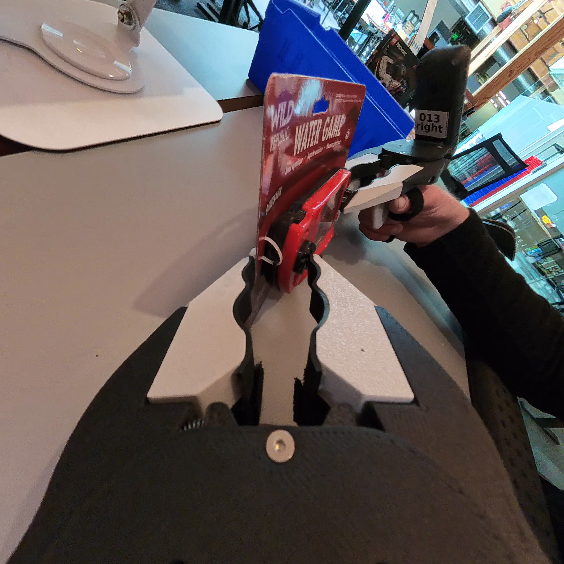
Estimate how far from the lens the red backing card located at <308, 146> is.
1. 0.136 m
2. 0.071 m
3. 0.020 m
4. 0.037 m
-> 1
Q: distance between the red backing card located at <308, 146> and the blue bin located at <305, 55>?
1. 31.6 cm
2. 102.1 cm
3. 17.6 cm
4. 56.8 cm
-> 1
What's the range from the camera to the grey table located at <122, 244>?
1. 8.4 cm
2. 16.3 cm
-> 2
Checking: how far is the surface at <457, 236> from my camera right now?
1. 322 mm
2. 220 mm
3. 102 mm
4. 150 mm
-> 1
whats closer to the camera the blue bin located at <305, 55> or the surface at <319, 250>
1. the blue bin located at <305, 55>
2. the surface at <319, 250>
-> 2
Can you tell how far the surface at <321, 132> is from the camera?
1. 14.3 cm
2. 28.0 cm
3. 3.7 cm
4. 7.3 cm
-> 1
